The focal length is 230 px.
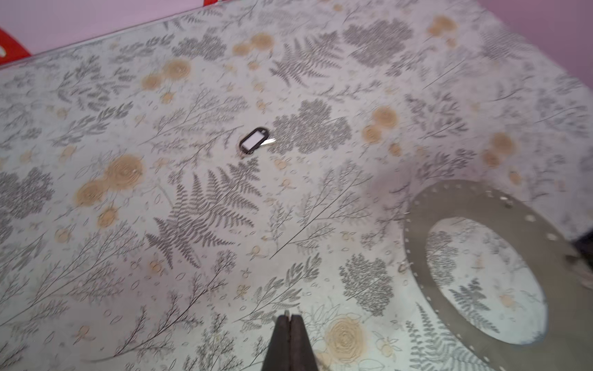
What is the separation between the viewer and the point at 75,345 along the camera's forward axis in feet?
0.683

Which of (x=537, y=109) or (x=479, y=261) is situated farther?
(x=537, y=109)

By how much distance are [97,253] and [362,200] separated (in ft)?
1.016

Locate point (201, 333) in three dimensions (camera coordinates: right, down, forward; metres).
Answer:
(-0.095, 0.138, 0.222)

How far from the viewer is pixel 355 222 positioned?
0.286 meters

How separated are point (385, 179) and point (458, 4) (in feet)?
1.495

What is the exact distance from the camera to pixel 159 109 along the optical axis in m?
0.327

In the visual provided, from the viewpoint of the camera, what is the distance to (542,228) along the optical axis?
0.985ft

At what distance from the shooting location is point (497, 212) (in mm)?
309

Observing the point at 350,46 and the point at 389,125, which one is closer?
the point at 389,125

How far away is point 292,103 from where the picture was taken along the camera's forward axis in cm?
35.4

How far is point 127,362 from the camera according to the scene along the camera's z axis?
0.207 meters

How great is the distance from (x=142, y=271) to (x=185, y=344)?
0.085 meters

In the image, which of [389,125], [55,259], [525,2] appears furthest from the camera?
[525,2]

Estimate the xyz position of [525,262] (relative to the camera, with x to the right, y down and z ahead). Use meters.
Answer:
(0.282, 0.088, 0.288)

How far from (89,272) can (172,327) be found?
106 millimetres

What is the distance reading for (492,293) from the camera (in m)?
0.268

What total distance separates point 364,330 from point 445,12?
583mm

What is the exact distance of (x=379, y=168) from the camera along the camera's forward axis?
0.322m

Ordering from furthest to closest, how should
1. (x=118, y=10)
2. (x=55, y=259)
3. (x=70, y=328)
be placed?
(x=118, y=10), (x=55, y=259), (x=70, y=328)

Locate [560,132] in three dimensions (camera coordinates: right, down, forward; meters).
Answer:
(0.420, -0.078, 0.383)

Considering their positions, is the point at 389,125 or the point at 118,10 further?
the point at 118,10

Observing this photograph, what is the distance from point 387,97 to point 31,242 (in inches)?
19.35
